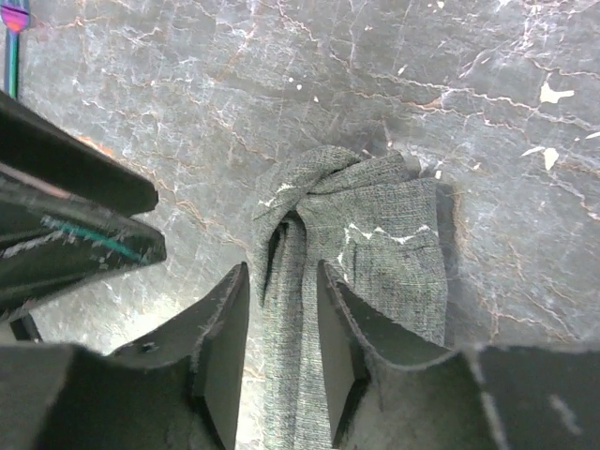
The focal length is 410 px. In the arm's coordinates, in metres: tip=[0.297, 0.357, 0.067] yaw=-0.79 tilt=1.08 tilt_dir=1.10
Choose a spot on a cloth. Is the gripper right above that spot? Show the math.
Cloth: at (345, 208)
Going straight down, the gripper lands at: (344, 270)
Gap right in the image ≈ 0.009 m
Gap up in the image ≈ 0.028 m
Image right, in the arm's axes = (cos(yaw), sin(yaw)) = (cos(-0.79), sin(-0.79)) = (0.704, -0.710)
Image up, in the arm's axes = (-sin(yaw), cos(yaw)) = (0.710, 0.704)
Move = gap right · image right + gap up · image up = 0.009 · (0.704, -0.710) + 0.028 · (0.710, 0.704) = (0.026, 0.013) m
New position = tip + move = (0.297, 0.357) + (0.026, 0.013) = (0.323, 0.370) m
Length of the move = √(0.026² + 0.013²) = 0.029 m
Lined up (within 0.02 m)? 0.029 ≥ 0.02, so no
